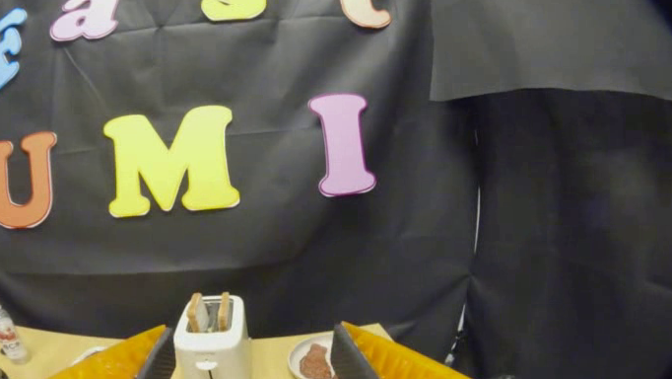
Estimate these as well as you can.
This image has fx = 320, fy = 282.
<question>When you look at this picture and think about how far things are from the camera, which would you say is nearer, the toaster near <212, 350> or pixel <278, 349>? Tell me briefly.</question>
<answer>The toaster near <212, 350> is closest.</answer>
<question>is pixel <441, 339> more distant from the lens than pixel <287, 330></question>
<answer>yes</answer>
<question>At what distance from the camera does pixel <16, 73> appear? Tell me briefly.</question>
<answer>Depth: 514 millimeters.</answer>
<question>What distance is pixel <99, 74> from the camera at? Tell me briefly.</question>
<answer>Estimated at 655 millimeters.</answer>
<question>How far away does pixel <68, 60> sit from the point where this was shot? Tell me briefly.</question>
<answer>606 millimeters from the camera.</answer>
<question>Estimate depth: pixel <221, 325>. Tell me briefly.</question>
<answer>Roughly 496 millimeters from the viewpoint.</answer>
